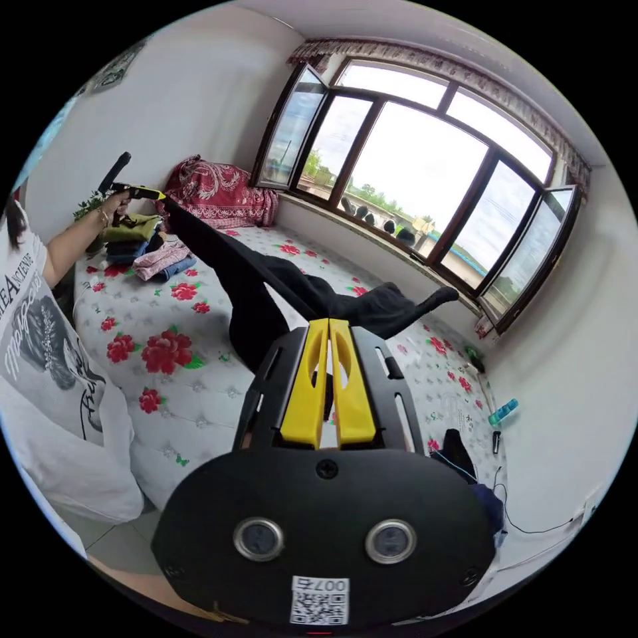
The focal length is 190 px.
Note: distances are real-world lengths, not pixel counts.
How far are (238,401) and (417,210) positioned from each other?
7.638ft

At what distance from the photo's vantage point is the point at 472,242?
152.6 centimetres

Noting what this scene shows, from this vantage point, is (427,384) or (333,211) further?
(333,211)

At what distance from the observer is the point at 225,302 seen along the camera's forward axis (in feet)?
3.101

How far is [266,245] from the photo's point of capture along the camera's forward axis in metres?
1.657

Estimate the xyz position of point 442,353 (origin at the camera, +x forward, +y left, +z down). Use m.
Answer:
(1.435, -1.121, 0.254)

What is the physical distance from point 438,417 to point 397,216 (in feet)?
6.535

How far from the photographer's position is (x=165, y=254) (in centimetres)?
83.4

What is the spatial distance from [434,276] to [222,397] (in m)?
1.994

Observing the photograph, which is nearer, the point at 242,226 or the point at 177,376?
the point at 177,376

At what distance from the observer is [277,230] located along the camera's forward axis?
2.041m

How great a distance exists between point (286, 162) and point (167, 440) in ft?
8.653

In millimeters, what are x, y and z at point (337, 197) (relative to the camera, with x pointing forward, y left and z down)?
(1945, -246, -1534)

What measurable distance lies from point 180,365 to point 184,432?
0.266 metres

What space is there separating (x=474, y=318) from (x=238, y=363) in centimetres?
222.2

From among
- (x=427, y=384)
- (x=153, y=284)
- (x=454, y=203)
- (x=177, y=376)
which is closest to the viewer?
(x=177, y=376)

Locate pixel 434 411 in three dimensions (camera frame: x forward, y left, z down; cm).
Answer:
(90.3, -69.4, 50.6)

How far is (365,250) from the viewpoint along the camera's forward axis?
185.9 centimetres

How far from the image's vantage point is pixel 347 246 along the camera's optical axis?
192.9cm

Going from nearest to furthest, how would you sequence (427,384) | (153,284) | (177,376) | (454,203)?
(177,376) → (153,284) → (427,384) → (454,203)

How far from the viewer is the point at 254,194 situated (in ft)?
5.559

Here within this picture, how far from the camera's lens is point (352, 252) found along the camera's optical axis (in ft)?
6.364
